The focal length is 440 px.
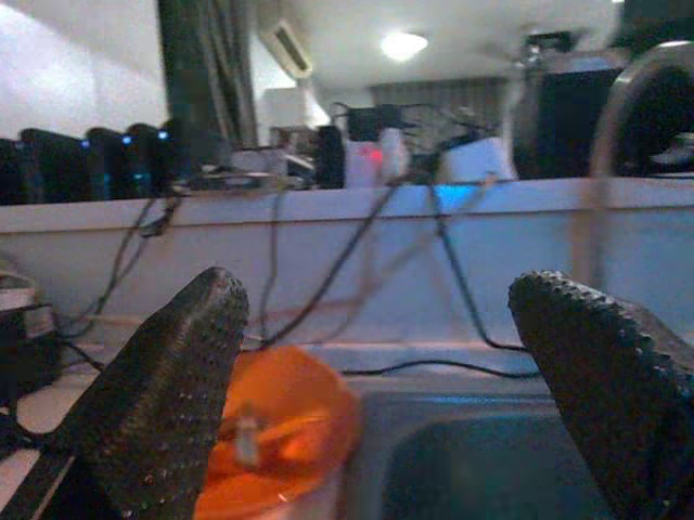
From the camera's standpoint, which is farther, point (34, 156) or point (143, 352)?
point (34, 156)

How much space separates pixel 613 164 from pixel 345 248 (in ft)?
0.96

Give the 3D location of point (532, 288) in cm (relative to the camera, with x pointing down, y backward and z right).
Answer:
(0.6, -9.1, 3.8)

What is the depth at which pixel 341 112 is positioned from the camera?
0.57m

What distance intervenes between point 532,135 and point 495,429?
0.39 metres

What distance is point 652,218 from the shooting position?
0.48 meters

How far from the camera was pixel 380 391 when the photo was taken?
0.49 metres

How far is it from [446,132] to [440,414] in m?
0.32

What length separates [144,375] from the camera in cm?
6.3

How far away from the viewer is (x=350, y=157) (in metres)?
0.57

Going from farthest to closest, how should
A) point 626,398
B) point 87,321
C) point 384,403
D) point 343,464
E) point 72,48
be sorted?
point 72,48 → point 87,321 → point 384,403 → point 343,464 → point 626,398

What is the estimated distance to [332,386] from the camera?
401 millimetres

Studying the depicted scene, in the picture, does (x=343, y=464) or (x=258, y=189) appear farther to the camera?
(x=258, y=189)

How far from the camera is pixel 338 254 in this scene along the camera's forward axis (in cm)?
52.1

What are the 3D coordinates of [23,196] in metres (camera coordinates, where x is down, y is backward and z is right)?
(-0.086, -0.604, -0.462)

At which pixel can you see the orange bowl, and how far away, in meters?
(277, 433), 0.305 meters

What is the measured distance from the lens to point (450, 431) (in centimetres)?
43.8
